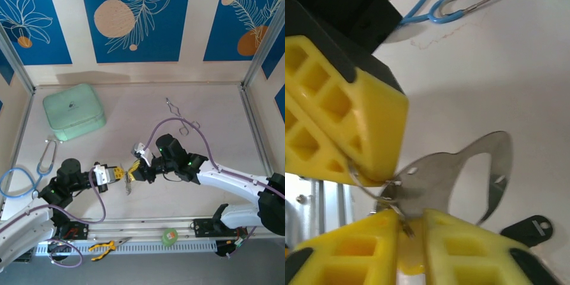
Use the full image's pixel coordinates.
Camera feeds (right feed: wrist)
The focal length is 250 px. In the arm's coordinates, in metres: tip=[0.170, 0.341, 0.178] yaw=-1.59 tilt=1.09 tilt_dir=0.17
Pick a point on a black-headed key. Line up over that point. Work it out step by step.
Black-headed key: at (530, 227)
Spot straight below the gripper: (411, 221)
Error right in the image ~ 0.052 m
Error up in the image ~ 0.029 m, after correcting for the viewing angle (in raw pixels, the point is below the landing spot)
Image right, in the arm's axes = (cos(yaw), sin(yaw)) = (cos(-1.59), sin(-1.59)) = (-0.019, -1.000)
Image up, in the arm's axes = (-sin(yaw), cos(yaw)) = (1.000, -0.019)
Move = error right * image right + error up * image up = 0.052 * (-0.019, -1.000) + 0.029 * (1.000, -0.019) = (0.028, -0.053) m
Goal = tip + move = (0.170, 0.341) + (0.028, -0.053) = (0.198, 0.288) m
Length of the move = sqrt(0.028**2 + (-0.053)**2) = 0.060 m
Lined up before moving (within 0.02 m)? 0.060 >= 0.02, so no
